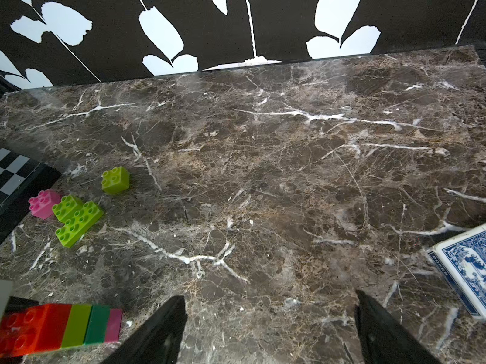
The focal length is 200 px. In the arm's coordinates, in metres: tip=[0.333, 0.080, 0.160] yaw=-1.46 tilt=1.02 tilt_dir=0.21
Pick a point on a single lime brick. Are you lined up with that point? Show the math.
Single lime brick: at (115, 180)
Spot straight below the gripper: (292, 313)
Offset right in the picture ~ -0.268 m
Offset up in the picture ~ 0.170 m
Picture right, in the arm's axes = (cos(yaw), sin(yaw)) = (cos(-1.46), sin(-1.46)) = (0.111, -0.994)
Picture up, in the arm's axes = (-sin(yaw), cos(yaw)) = (0.994, 0.111)
Move = offset right * picture right + offset up * picture up = -0.268 * (0.111, -0.994) + 0.170 * (0.994, 0.111) = (0.139, 0.285) m
Goal = tip + move = (0.333, 0.080) + (0.139, 0.285) = (0.472, 0.365) m
Distance to move = sqrt(0.139**2 + 0.285**2) = 0.317 m
Lined up (within 0.02 m)? 0.317 >= 0.02, so no
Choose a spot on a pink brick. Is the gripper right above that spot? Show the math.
Pink brick: at (42, 203)
Spot straight below the gripper: (292, 313)
Offset right in the picture ~ -0.387 m
Offset up in the picture ~ 0.141 m
Picture right, in the arm's axes = (cos(yaw), sin(yaw)) = (cos(-1.46), sin(-1.46)) = (0.111, -0.994)
Picture up, in the arm's axes = (-sin(yaw), cos(yaw)) = (0.994, 0.111)
Move = offset right * picture right + offset up * picture up = -0.387 * (0.111, -0.994) + 0.141 * (0.994, 0.111) = (0.097, 0.400) m
Goal = tip + move = (0.333, 0.080) + (0.097, 0.400) = (0.430, 0.480) m
Distance to move = sqrt(0.097**2 + 0.400**2) = 0.412 m
Lined up (within 0.02 m)? 0.412 >= 0.02, so no
